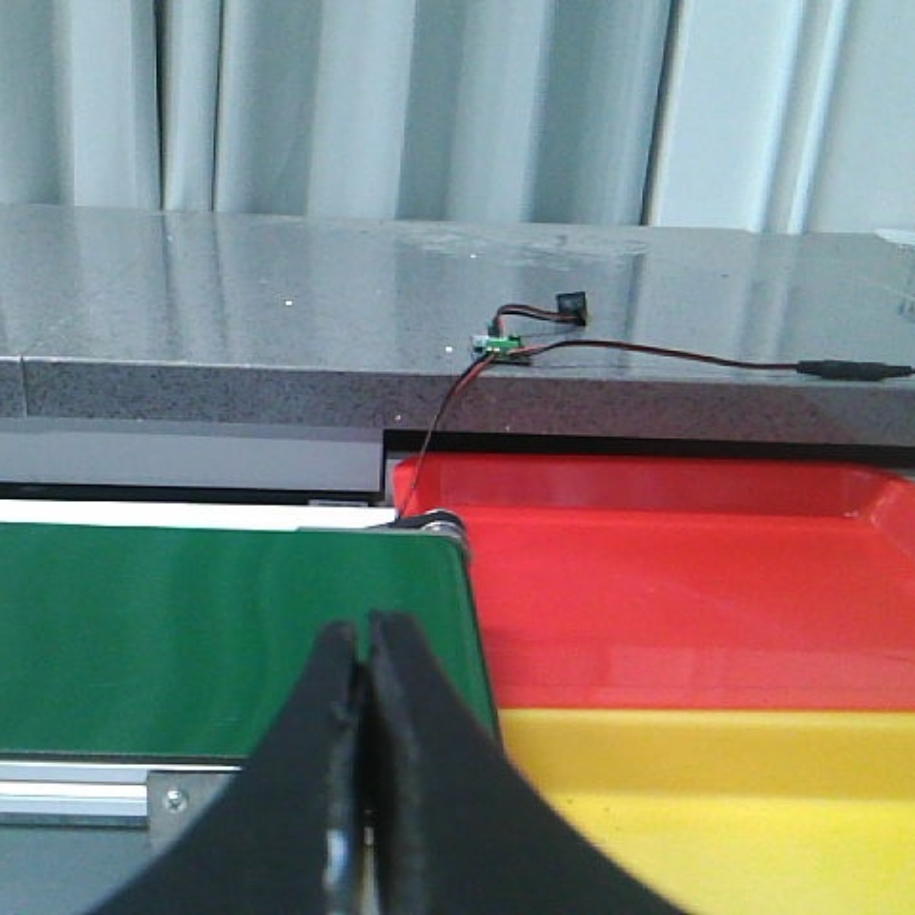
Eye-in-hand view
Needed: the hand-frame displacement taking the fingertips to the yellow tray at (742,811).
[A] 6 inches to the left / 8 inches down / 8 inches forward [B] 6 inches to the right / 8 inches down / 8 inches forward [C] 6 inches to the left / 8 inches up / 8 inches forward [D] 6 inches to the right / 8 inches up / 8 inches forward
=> B
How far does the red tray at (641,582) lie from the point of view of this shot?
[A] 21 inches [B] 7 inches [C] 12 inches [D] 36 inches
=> A
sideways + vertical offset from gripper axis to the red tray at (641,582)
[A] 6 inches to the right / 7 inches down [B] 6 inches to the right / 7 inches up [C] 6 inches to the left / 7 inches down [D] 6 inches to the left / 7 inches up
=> A
